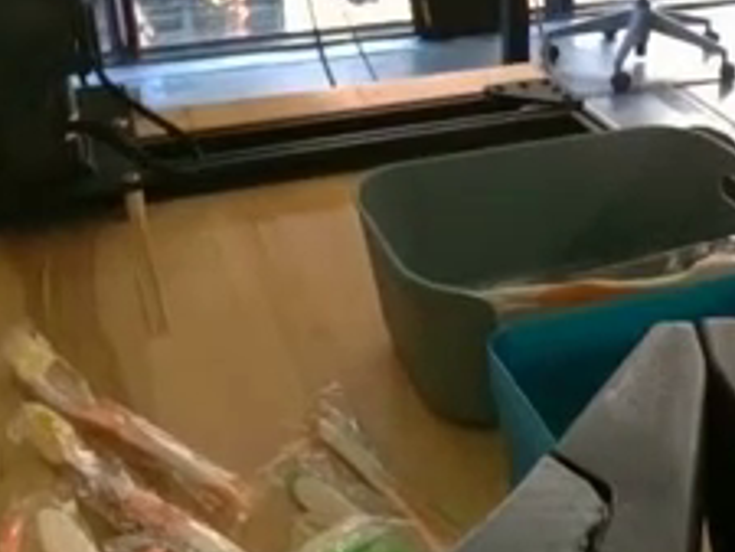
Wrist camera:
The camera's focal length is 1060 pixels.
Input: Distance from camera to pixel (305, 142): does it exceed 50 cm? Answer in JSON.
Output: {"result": true}
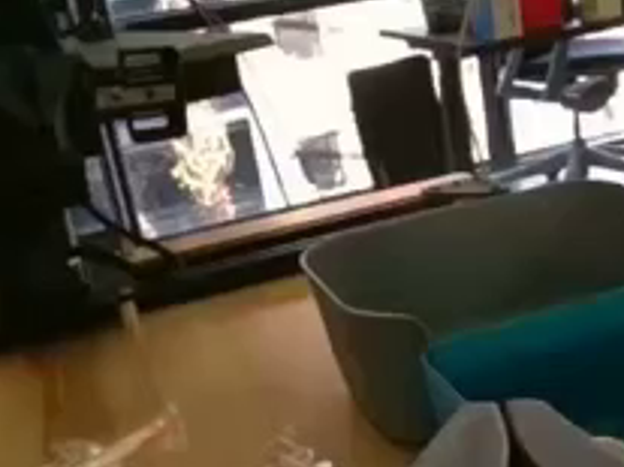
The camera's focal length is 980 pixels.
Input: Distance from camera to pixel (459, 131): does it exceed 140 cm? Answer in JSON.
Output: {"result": true}
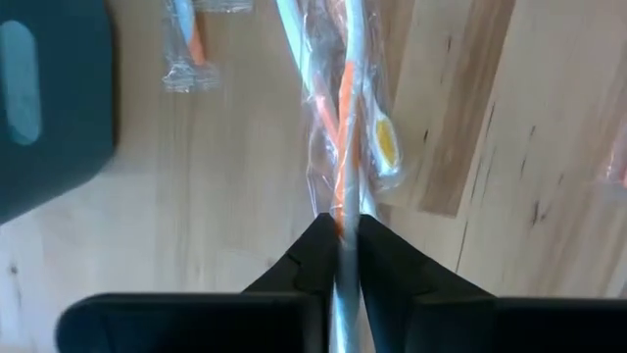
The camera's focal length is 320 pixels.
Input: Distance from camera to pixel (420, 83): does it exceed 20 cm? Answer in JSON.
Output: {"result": false}
